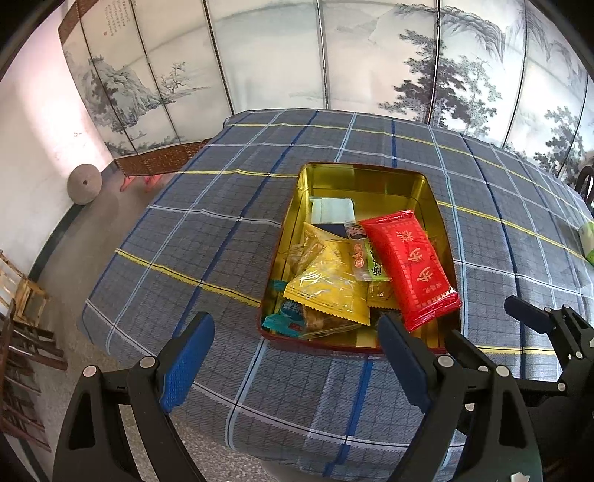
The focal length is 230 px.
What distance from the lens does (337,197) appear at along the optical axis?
12.48 inches

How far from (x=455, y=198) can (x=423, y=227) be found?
0.11 metres

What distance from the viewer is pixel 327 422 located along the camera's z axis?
156mm

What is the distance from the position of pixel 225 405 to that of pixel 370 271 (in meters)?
0.18

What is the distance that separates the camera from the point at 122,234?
133.3cm

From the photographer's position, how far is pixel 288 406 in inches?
6.65

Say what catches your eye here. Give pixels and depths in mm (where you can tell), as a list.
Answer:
- folding screen (267, 55)
- round stone disc (84, 184)
- green pack (587, 241)
- plaid cloth (222, 230): 308 mm
- white wall (33, 148)

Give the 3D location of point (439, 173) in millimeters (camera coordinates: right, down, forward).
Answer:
(264, -145, 342)

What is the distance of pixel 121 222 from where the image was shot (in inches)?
56.06

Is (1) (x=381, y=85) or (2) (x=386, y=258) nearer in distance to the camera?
(2) (x=386, y=258)

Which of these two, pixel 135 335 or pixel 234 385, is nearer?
pixel 234 385

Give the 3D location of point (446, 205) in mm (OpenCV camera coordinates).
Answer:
(232, -72, 294)

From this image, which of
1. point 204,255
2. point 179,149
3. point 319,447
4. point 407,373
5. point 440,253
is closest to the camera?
point 407,373

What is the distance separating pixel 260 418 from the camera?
16.2cm

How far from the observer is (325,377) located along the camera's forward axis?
0.606 feet

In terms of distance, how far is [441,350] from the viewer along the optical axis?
0.15 meters

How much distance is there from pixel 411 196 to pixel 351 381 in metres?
0.26

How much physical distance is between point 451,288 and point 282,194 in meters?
0.26
